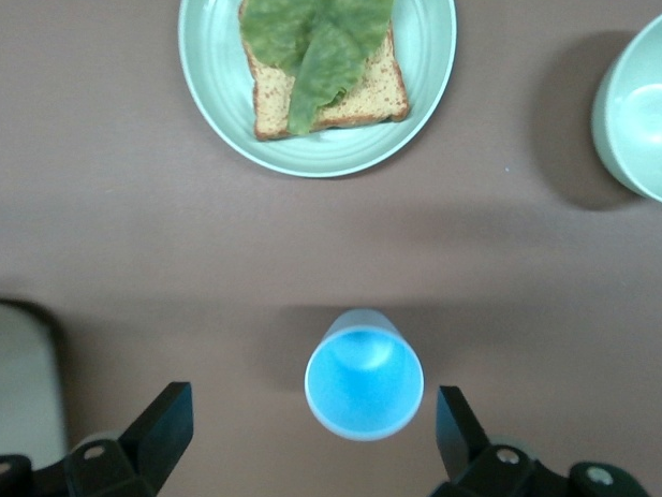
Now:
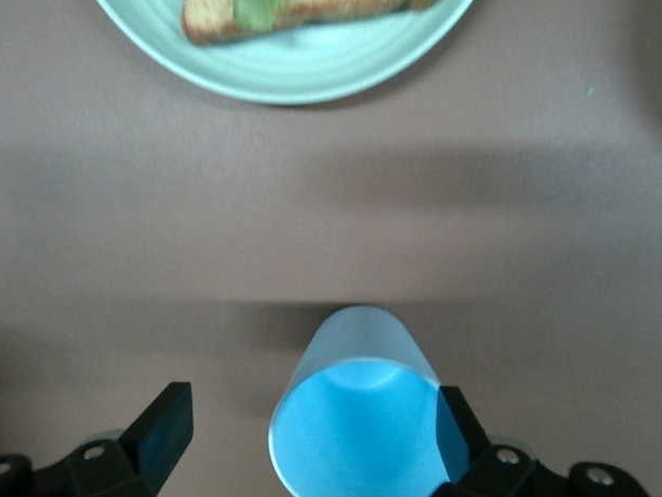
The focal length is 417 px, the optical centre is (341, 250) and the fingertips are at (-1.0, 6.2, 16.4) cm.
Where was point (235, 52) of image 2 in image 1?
[283, 144]
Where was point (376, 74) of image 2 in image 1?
[372, 159]
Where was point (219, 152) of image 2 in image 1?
[269, 205]
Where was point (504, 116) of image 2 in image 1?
[454, 184]
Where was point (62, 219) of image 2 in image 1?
[161, 248]
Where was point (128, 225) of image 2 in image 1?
[204, 252]
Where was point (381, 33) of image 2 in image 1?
[374, 134]
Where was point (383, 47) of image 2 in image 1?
[375, 143]
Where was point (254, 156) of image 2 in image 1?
[292, 208]
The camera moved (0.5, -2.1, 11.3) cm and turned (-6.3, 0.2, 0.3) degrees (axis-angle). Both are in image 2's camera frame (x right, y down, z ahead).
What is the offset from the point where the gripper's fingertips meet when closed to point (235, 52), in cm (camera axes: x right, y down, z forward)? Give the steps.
Match in image 1: (283, 144)
Lens distortion: small
With the camera's turn undone = (283, 144) rotated by (6.3, -0.2, -0.3) degrees = (279, 94)
Parallax in x = 279 - 235 = 44 px
Pixels from centre = 279 - 341 = -62 px
Depth = (focal length * move right - pixels from centre * move ahead) / parallax = (417 * 0.5 - (-62) * 11.3) / 44 = (208.5 - (-700.6)) / 44 = 909.1 / 44 = 20.7 cm
Right of the camera = (x - centre x) * depth / focal length = (235 - 341) * 20.7 / 417 = -5.3 cm
Down from the camera = (y - centre y) * depth / focal length = (52 - 250) * 20.7 / 417 = -9.8 cm
From the fingertips = (right, down, depth) - fingertips = (-5.3, -9.8, 20.7) - (-1.0, 6.2, 16.4) = (-4.3, -16.0, 4.3) cm
Between the fingers? no
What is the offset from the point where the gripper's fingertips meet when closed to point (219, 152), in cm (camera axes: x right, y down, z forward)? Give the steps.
Match in image 1: (269, 205)
Lens distortion: small
With the camera's turn undone = (269, 205) rotated by (6.3, -0.2, -0.3) degrees = (266, 158)
Parallax in x = 266 - 219 = 47 px
Pixels from centre = 266 - 341 = -75 px
Depth = (focal length * move right - pixels from centre * move ahead) / parallax = (417 * 0.5 - (-75) * 11.3) / 47 = (208.5 - (-847.5)) / 47 = 1056 / 47 = 22.5 cm
Right of the camera = (x - centre x) * depth / focal length = (219 - 341) * 22.5 / 417 = -6.6 cm
Down from the camera = (y - centre y) * depth / focal length = (152 - 250) * 22.5 / 417 = -5.3 cm
From the fingertips = (right, down, depth) - fingertips = (-6.6, -5.3, 22.5) - (-1.0, 6.2, 16.4) = (-5.6, -11.5, 6.1) cm
Between the fingers? no
